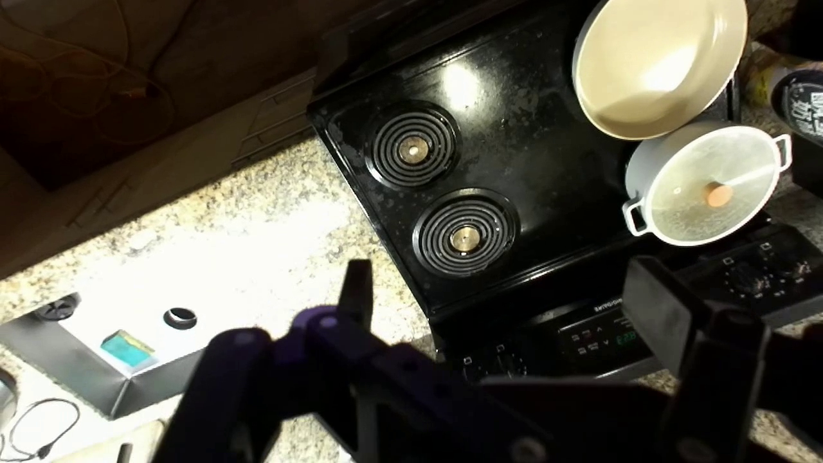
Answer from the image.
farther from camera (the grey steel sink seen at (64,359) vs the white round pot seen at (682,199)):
the grey steel sink
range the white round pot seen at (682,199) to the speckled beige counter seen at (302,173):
75.0cm
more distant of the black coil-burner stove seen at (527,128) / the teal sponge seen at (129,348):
the teal sponge
